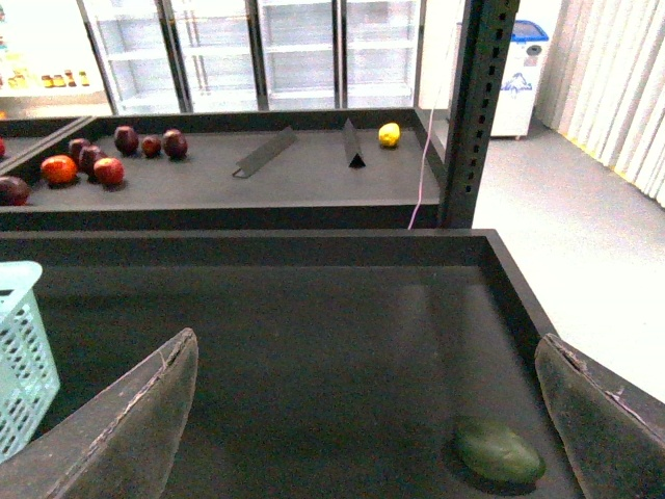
### How far are the gripper fingertips from the green oval fruit at (x=500, y=453)? Roughly is fine.
43 cm from the fingertips.

